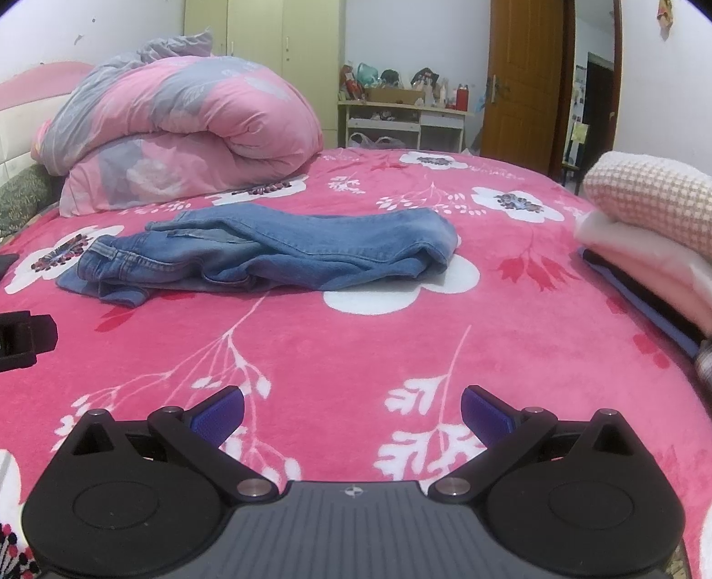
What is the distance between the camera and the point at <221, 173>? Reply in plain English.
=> Somewhere near 663 millimetres.
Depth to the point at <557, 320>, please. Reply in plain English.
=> I'd say 320 millimetres.
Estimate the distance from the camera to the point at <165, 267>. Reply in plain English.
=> Depth: 328 millimetres.
